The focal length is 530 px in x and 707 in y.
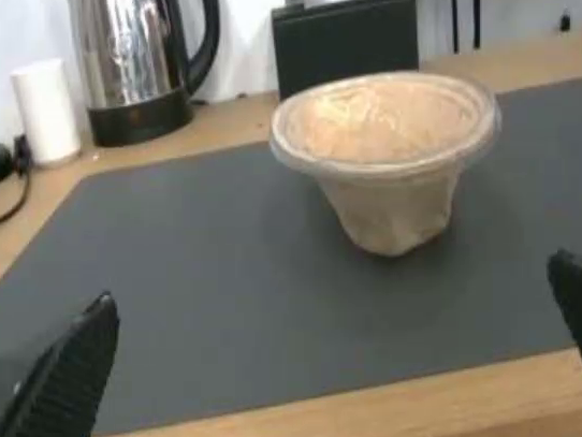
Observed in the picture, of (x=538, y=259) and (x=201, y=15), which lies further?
(x=201, y=15)

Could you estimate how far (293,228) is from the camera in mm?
415

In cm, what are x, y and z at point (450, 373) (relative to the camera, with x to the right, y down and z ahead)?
(7.7, 5.7, 25.4)

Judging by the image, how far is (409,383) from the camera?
0.830 feet

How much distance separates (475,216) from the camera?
379 millimetres

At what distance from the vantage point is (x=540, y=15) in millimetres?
2884

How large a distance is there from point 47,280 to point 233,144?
27.9 centimetres

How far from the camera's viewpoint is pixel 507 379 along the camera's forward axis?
0.243 metres

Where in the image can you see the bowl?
[386, 154]

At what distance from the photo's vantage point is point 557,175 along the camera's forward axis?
413mm

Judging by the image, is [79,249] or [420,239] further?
[79,249]

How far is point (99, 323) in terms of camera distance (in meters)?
0.108

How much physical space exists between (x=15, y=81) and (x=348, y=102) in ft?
1.498

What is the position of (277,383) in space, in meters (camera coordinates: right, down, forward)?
(-0.007, 0.064, 0.269)

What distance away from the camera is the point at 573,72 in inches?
25.56

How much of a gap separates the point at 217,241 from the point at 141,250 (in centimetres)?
6.5

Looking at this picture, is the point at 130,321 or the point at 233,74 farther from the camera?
the point at 233,74

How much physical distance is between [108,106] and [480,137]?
54.5 centimetres
